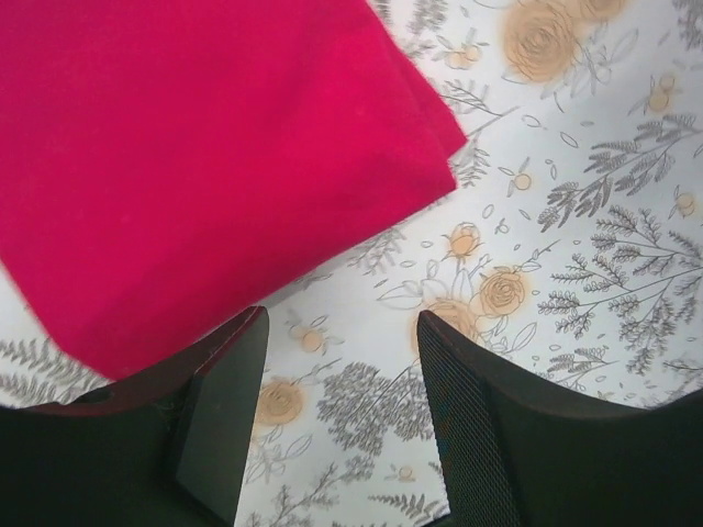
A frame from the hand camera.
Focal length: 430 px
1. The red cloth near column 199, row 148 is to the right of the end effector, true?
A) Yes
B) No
B
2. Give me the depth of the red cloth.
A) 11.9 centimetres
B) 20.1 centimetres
B
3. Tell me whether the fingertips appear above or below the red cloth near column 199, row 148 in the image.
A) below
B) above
A
